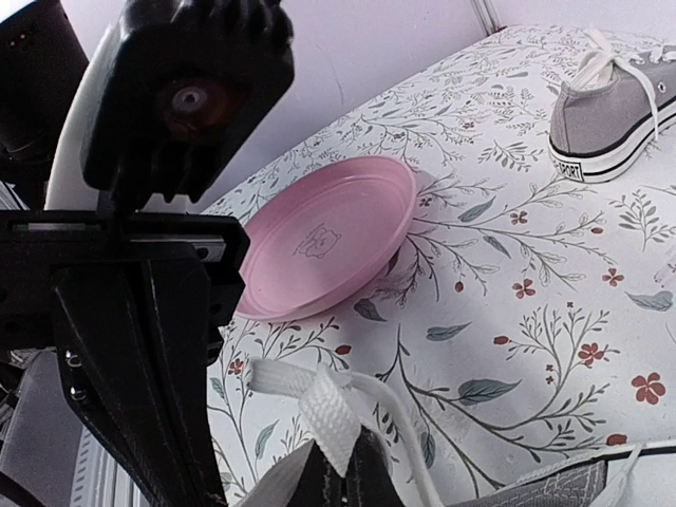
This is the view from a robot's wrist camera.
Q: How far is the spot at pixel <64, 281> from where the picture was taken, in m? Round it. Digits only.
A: 0.07
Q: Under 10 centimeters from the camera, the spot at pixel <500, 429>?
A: Nope.
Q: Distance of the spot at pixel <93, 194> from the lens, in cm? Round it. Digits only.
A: 10
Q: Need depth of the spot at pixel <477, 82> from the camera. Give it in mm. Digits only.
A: 424
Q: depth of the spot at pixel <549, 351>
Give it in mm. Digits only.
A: 157
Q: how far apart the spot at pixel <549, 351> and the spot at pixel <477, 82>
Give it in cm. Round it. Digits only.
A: 39
